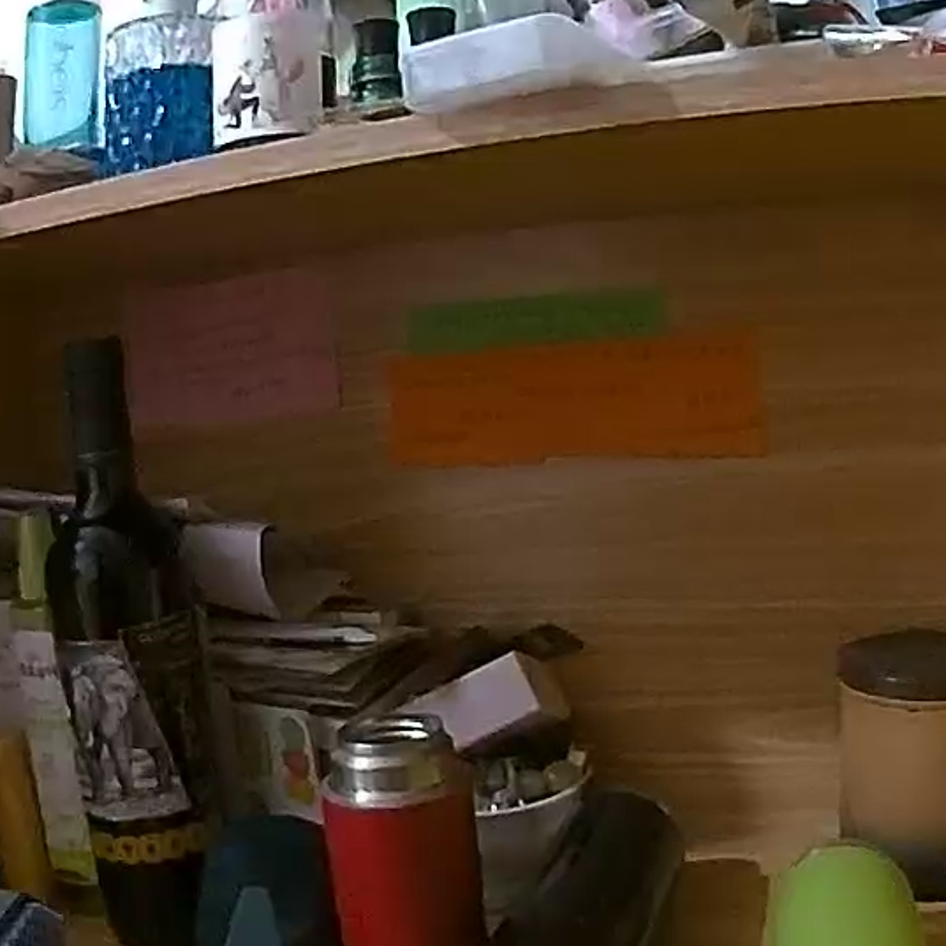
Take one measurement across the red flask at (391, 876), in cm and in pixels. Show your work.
True size ≈ 6.0 cm
Edges: (330, 884), (480, 867)
Size in pixels = √((480 − 330)² + (884 − 867)²) = 151 px
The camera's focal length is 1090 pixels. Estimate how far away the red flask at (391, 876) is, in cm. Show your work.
Depth = focal length × true size / size in pixels = 1090 × 6.0 / 151 = 43.3 cm
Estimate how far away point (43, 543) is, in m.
0.51
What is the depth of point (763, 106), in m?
0.32
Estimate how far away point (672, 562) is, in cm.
58.7
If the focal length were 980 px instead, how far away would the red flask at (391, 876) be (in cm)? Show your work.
Depth = focal length × true size / size in pixels = 980 × 6.0 / 151 = 38.9 cm
